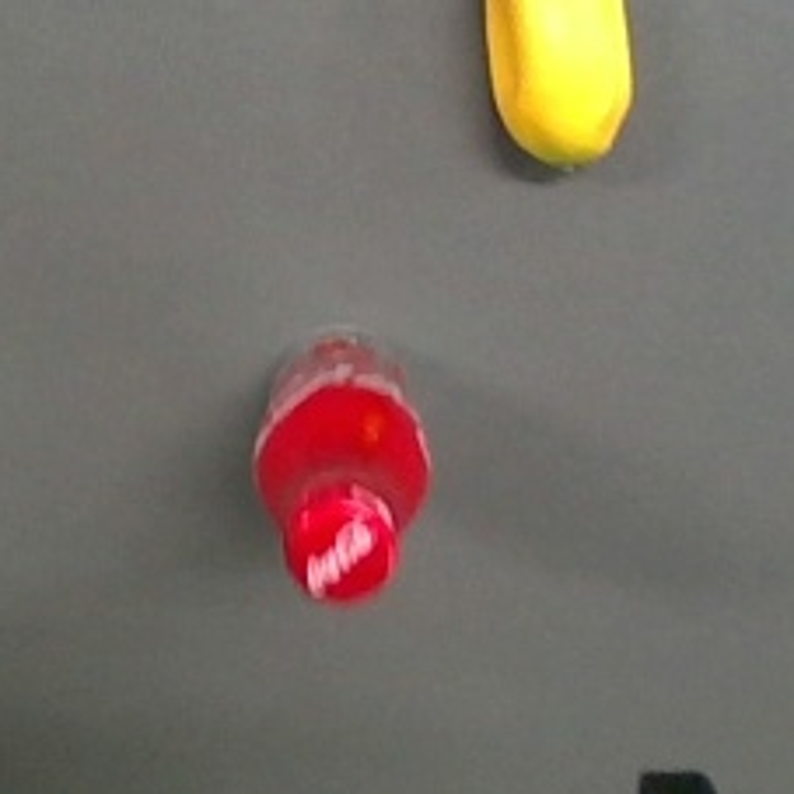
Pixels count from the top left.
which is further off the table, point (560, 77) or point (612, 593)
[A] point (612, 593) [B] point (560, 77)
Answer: [B] point (560, 77)
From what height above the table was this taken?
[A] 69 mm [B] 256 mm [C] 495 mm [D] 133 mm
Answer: [C] 495 mm
